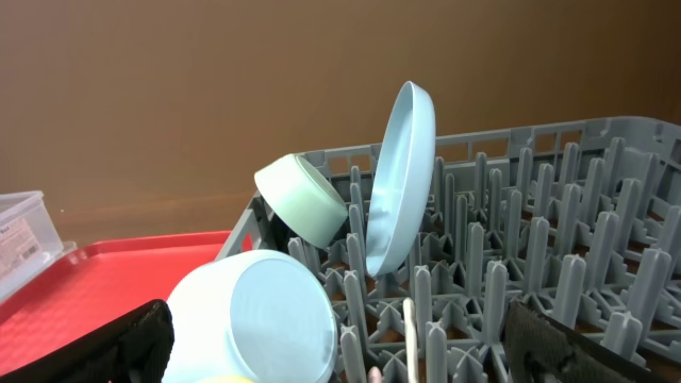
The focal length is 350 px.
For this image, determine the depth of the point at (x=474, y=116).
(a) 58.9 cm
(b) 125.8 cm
(a) 58.9 cm
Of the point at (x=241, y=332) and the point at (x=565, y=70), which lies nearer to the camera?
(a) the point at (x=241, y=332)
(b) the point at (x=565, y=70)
(a) the point at (x=241, y=332)
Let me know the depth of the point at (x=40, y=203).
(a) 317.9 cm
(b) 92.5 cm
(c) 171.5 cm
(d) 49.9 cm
(d) 49.9 cm
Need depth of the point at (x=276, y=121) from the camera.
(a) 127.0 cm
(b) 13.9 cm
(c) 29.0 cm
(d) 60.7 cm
(d) 60.7 cm
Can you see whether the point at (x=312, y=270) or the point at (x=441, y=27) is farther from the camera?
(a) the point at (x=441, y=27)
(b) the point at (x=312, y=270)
(a) the point at (x=441, y=27)
